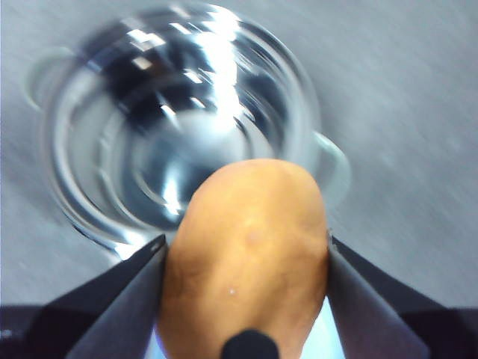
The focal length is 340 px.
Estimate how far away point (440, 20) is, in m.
0.480
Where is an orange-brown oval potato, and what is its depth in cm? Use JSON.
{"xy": [246, 263], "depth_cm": 9.5}
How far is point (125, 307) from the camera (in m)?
0.090
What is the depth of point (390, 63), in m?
0.460
